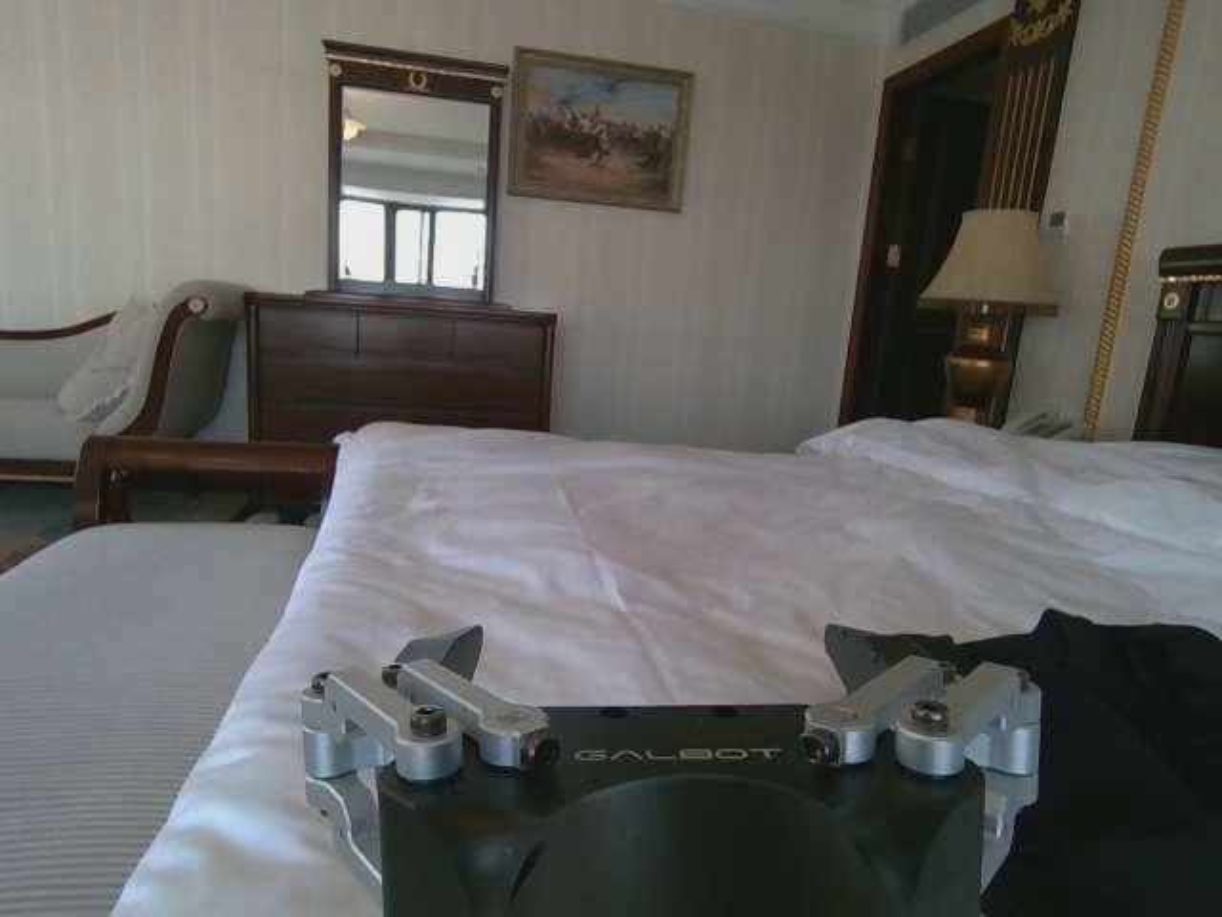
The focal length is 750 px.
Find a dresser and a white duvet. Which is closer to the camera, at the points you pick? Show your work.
Dresser: at (337, 362), depth ≈ 279.6 cm
White duvet: at (631, 574), depth ≈ 74.9 cm
Depths: 74.9 < 279.6
Answer: white duvet
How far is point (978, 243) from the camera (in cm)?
237.0
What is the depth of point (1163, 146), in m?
2.11
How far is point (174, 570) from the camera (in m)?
1.12
